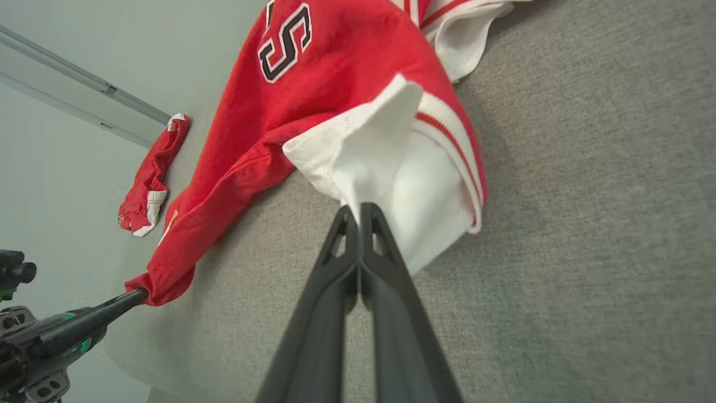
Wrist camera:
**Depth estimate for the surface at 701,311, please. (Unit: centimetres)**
9.8 centimetres

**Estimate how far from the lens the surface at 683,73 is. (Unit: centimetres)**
11.4 centimetres

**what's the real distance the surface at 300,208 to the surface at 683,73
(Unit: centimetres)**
20.8 centimetres

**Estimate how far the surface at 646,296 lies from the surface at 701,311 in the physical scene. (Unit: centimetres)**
1.3 centimetres

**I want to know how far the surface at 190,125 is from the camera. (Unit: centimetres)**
52.0 centimetres

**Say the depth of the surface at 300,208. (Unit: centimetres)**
24.2 centimetres

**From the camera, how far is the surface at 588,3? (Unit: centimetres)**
14.3 centimetres

